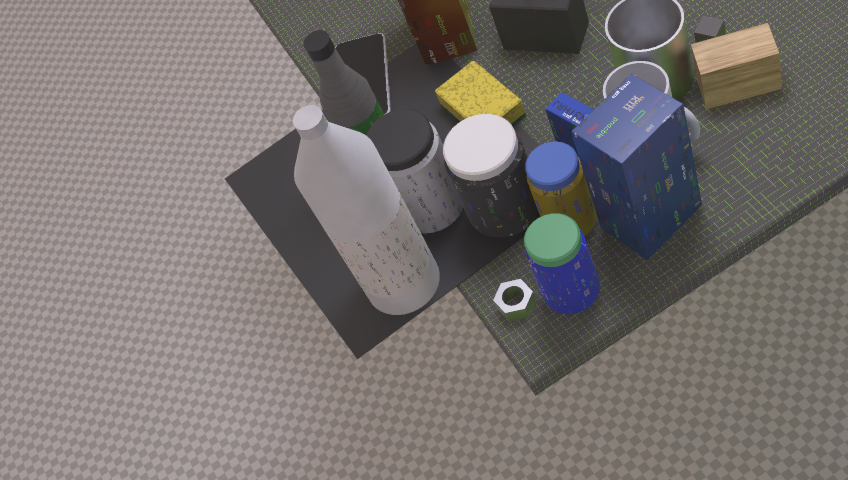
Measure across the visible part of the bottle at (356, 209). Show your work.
Real size ≈ 8.6 cm
Endpoints: (325, 230), (395, 185)
Size in pixels = √((395 − 325)² + (230 − 185)²) = 83 px
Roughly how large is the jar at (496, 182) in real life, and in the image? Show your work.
Real size ≈ 14.4 cm
Endpoints: (467, 118), (518, 232)
Size in pixels = √((518 − 467)² + (232 − 118)²) = 125 px
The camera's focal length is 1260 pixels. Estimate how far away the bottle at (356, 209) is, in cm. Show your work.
Depth = focal length × real size ÷ size in pixels = 1260 × 8.6 ÷ 83 = 130.6 cm
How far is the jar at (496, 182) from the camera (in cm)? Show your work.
Depth = focal length × real size ÷ size in pixels = 1260 × 14.4 ÷ 125 = 145.2 cm
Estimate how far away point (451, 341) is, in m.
2.221
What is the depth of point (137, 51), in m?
2.862
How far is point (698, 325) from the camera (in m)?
2.102
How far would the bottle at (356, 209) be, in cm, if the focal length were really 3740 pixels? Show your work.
Depth = focal length × real size ÷ size in pixels = 3740 × 8.6 ÷ 83 = 387.5 cm
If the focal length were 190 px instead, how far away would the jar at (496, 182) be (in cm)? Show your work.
Depth = focal length × real size ÷ size in pixels = 190 × 14.4 ÷ 125 = 21.9 cm
